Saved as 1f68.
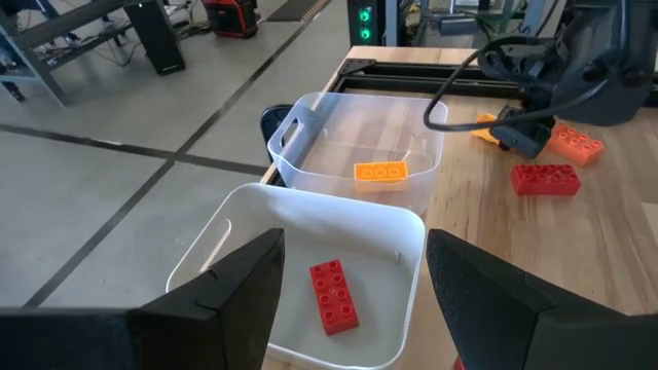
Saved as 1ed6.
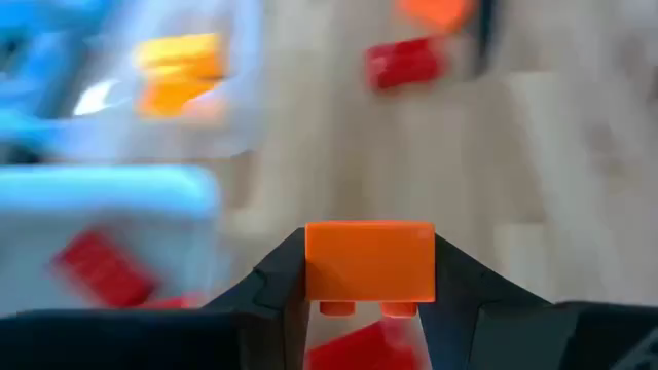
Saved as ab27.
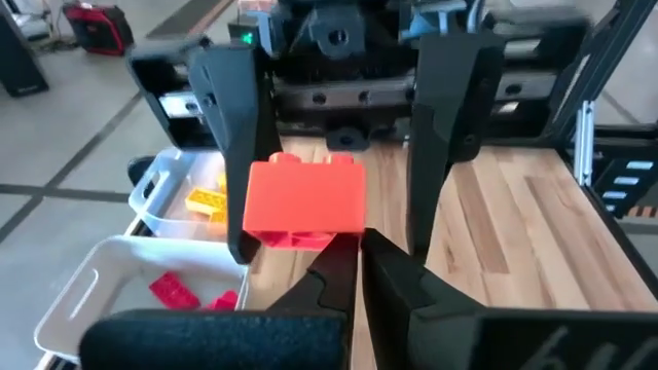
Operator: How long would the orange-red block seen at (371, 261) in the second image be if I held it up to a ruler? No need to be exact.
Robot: About 3 centimeters.
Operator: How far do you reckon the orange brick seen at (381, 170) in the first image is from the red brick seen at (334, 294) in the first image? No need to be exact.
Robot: I get 17 centimeters.
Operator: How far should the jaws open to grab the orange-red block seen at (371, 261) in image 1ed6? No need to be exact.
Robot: Looks like 2 centimeters.
